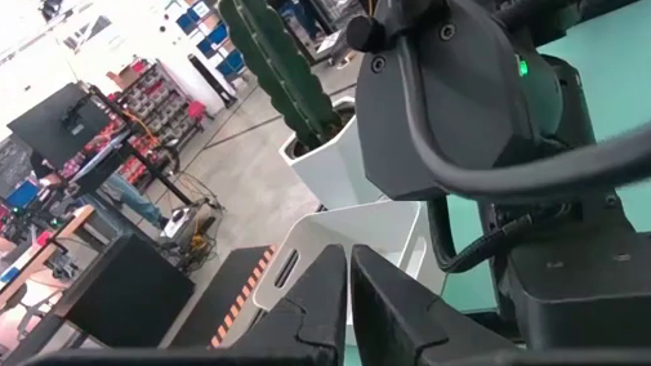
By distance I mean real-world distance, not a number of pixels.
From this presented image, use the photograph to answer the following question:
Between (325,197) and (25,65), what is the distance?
5351 mm

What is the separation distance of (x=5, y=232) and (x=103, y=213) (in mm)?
883

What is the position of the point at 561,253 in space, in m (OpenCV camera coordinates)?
(0.088, 0.026, 0.159)

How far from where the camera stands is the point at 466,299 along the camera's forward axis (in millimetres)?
410

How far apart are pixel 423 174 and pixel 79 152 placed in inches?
142.50

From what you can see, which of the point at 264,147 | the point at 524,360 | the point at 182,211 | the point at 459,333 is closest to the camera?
the point at 524,360

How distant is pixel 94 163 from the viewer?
317.0 cm

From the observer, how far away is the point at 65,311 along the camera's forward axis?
239.0 cm

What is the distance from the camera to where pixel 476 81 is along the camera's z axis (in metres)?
0.132

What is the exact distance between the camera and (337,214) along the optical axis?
517 millimetres

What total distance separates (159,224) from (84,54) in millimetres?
2789

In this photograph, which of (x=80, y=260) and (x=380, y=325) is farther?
(x=80, y=260)

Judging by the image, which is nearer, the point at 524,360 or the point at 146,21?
the point at 524,360

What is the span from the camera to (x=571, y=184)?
70 millimetres

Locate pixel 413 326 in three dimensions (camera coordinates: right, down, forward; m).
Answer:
(0.013, 0.022, 0.064)

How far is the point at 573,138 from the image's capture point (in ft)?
0.629

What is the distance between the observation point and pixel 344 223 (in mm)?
523

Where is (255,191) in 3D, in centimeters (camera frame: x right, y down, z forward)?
(-59.1, 7.1, 351.2)

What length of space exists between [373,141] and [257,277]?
2.383 metres

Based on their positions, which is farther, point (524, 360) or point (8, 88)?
point (8, 88)

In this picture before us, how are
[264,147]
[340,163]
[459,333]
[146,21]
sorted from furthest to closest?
1. [146,21]
2. [264,147]
3. [340,163]
4. [459,333]

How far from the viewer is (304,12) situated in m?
4.819

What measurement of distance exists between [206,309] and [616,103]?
2.493m
